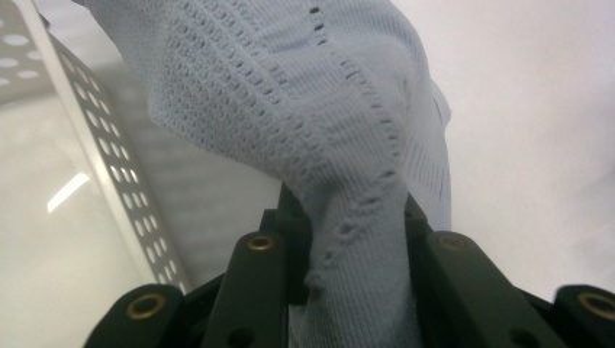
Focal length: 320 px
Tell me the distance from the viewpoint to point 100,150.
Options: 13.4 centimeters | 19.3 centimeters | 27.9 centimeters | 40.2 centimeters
13.4 centimeters
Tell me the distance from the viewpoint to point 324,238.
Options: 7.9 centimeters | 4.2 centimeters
7.9 centimeters
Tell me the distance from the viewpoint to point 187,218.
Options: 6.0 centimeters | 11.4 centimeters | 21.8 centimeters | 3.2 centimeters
21.8 centimeters
